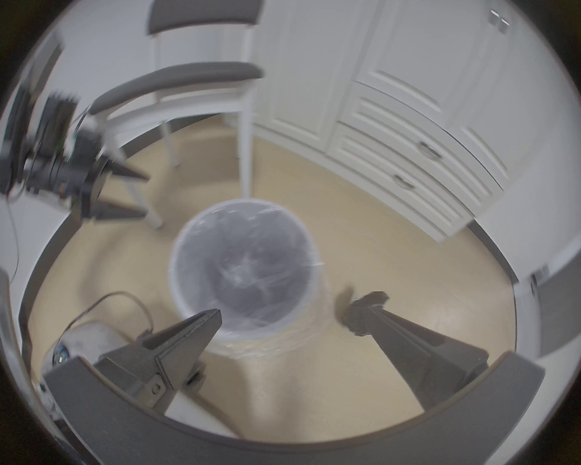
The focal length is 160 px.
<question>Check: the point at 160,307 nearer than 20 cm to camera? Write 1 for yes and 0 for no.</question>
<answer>0</answer>
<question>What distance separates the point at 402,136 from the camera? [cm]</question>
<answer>47.5 cm, roughly.</answer>
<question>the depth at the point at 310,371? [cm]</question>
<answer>I'd say 32.8 cm.</answer>
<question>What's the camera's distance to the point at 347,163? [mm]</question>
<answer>I'd estimate 717 mm.</answer>
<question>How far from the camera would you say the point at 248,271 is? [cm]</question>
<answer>I'd say 34.2 cm.</answer>
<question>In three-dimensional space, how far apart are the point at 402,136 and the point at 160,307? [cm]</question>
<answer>Somewhere around 101.1 cm.</answer>
